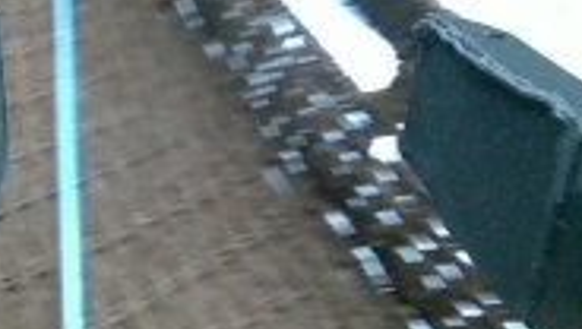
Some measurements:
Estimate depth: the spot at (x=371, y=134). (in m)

0.264 meters.

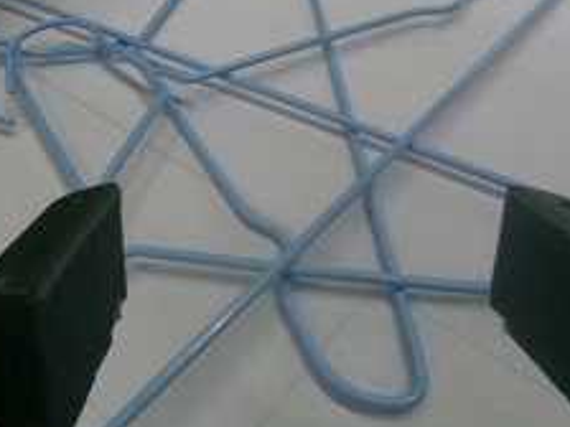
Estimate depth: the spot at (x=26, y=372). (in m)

0.068 meters.

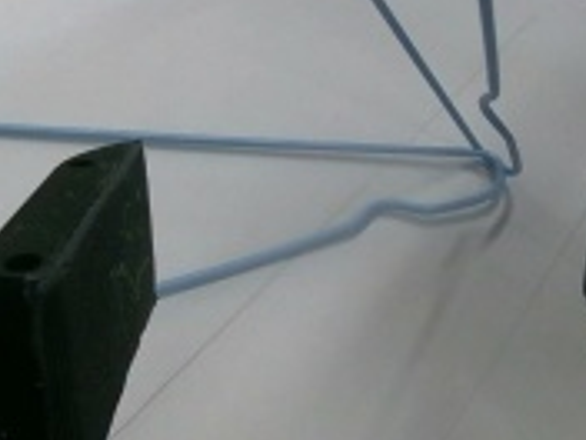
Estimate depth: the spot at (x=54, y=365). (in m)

0.077 meters.

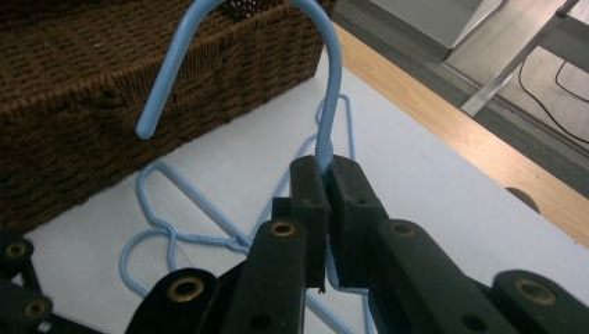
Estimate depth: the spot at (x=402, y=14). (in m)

1.604 meters.

